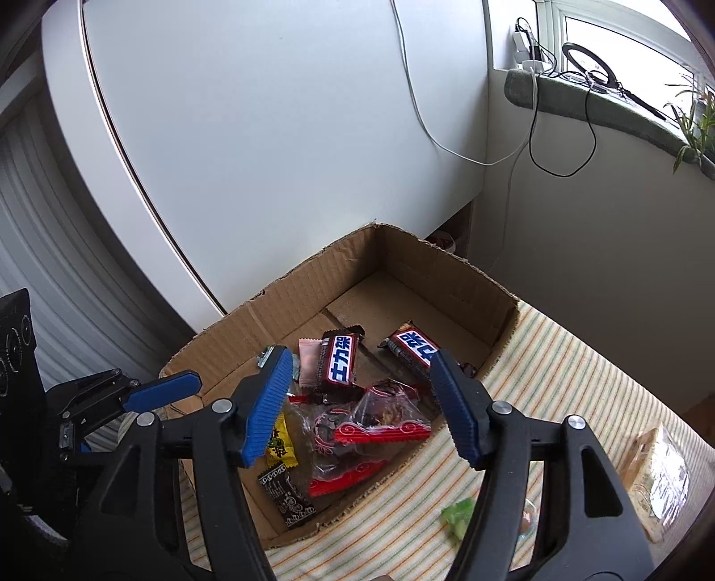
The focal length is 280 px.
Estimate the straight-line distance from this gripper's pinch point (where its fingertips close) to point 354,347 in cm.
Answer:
9.5

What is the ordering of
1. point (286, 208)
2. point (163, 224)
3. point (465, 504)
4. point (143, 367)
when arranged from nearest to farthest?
point (465, 504) → point (163, 224) → point (286, 208) → point (143, 367)

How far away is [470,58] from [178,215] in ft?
1.734

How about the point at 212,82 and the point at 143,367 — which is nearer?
the point at 212,82

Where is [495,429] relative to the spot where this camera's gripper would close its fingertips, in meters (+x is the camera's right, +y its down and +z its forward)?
(0.039, 0.007, -0.063)

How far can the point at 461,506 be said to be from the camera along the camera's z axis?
0.456 ft

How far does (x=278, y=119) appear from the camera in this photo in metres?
0.228

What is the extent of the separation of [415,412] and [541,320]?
17.4 centimetres

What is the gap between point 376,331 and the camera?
0.252m

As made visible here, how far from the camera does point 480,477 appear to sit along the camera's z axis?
0.153 meters

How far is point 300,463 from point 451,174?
520 millimetres

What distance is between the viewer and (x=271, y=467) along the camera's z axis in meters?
0.168

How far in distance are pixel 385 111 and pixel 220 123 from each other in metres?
0.213

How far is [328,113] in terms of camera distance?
26.1 cm

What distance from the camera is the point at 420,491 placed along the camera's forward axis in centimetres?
15.5

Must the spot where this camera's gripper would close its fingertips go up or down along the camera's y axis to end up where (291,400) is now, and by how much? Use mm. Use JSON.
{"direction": "down", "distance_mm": 57}

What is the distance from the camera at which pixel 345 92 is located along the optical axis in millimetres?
258

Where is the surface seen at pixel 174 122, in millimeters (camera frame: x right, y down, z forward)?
(-154, -133, 161)

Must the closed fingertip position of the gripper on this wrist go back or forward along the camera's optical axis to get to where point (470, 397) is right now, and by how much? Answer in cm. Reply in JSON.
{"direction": "back", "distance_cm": 4.9}

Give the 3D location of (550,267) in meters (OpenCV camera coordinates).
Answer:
(0.465, -0.036, 0.556)

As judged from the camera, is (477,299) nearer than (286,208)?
Yes

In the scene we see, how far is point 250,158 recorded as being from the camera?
0.232m

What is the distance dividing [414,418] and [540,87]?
0.584m

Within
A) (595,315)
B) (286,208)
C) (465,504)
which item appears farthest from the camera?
(595,315)

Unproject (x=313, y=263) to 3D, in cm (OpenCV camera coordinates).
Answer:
(-4.2, -1.8, 25.0)

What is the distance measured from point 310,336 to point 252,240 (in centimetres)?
12.0

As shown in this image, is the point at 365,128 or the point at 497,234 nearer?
the point at 365,128
